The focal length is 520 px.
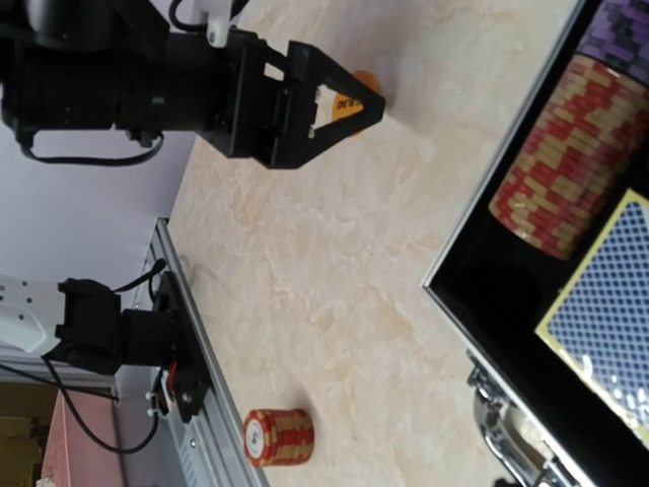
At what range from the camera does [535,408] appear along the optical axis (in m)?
0.17

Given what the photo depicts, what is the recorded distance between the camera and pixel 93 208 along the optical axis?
0.69m

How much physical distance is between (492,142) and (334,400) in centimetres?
18.8

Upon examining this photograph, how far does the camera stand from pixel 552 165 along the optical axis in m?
0.17

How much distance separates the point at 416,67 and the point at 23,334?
40.9 centimetres

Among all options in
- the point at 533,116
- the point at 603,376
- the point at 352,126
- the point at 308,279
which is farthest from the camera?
the point at 308,279

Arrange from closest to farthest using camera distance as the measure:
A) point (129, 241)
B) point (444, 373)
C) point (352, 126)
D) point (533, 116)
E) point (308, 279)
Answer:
point (533, 116)
point (444, 373)
point (352, 126)
point (308, 279)
point (129, 241)

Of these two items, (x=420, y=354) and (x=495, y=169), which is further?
(x=420, y=354)

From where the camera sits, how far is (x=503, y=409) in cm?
21.7

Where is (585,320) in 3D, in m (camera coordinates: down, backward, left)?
(0.027, -0.173, -0.096)

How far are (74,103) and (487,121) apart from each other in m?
0.21

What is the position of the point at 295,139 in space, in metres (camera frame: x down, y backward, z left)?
(-0.055, -0.270, 0.013)

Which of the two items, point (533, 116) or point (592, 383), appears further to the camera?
point (533, 116)

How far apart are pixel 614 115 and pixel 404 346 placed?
169mm

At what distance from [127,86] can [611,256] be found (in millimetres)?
231

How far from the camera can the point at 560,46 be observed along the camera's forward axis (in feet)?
0.61

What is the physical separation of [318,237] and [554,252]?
0.694ft

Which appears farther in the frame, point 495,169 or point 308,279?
point 308,279

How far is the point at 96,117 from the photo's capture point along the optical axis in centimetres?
24.9

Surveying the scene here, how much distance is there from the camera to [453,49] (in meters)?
0.28

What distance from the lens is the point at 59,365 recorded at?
30.86 inches

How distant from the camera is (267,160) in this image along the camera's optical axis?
281 millimetres

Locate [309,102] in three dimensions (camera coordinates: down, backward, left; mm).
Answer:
(-74, -266, 5)
